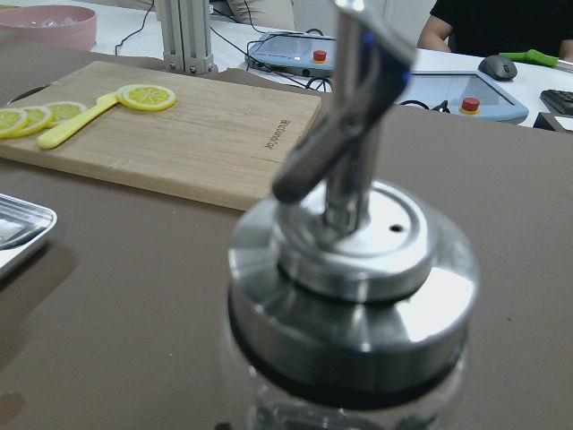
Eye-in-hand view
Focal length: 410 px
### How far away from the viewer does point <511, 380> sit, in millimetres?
247 mm.

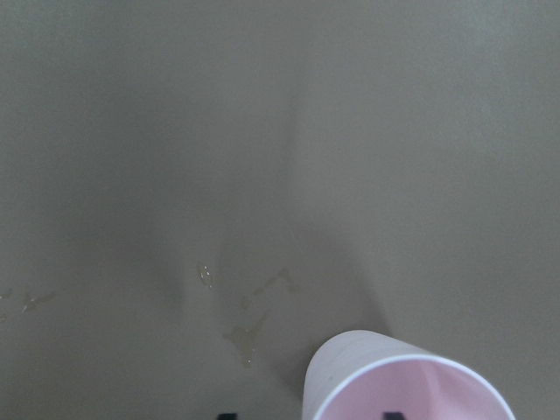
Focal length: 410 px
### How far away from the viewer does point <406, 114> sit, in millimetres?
227 mm.

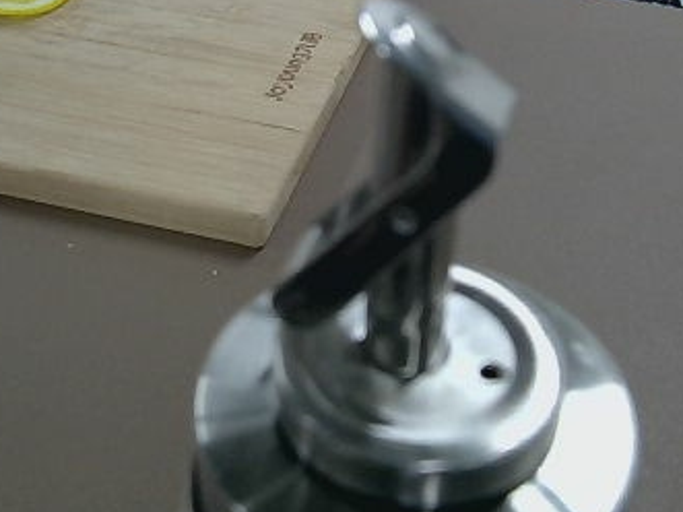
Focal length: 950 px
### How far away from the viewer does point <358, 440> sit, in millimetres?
106 mm.

